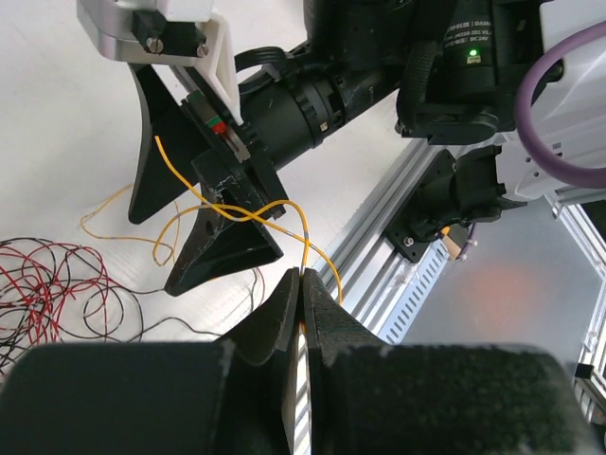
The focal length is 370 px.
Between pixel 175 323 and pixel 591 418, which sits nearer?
pixel 175 323

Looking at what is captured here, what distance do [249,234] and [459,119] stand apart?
14.1cm

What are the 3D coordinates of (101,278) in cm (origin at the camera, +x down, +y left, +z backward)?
(4.2, 19.1, -34.6)

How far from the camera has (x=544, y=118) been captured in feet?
0.770

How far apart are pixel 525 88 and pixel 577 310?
0.718 m

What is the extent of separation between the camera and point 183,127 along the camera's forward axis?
0.243m

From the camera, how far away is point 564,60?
20.0 cm

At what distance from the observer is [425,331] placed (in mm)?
531

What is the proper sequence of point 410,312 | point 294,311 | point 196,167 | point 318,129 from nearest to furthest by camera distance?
point 294,311
point 196,167
point 318,129
point 410,312

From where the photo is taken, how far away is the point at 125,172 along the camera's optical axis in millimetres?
371

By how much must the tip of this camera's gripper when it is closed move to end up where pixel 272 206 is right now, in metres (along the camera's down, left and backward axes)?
(-0.032, 0.017, -0.057)

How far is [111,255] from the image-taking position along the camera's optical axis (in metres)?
0.354

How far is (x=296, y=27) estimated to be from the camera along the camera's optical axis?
0.503 m

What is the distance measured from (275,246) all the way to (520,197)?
0.325 meters

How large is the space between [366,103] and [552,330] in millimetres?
669

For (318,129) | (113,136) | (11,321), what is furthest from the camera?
(113,136)

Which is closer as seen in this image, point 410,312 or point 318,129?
point 318,129

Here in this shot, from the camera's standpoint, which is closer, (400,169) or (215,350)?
(215,350)

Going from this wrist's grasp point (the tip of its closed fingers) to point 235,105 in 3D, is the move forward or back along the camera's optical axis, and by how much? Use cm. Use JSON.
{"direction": "forward", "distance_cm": 3.0}

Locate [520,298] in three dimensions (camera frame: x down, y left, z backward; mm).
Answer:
(114, -378, -647)

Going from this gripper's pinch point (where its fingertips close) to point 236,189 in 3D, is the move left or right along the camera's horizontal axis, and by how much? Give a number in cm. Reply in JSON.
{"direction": "left", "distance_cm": 3.2}

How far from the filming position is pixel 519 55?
208 millimetres

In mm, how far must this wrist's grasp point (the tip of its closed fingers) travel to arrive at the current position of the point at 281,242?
296

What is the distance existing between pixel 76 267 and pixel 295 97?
0.267 m

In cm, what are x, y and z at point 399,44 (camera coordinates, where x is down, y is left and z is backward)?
(-9.6, -4.8, -18.7)

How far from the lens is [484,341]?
0.586 meters

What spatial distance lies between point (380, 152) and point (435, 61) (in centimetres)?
33.4
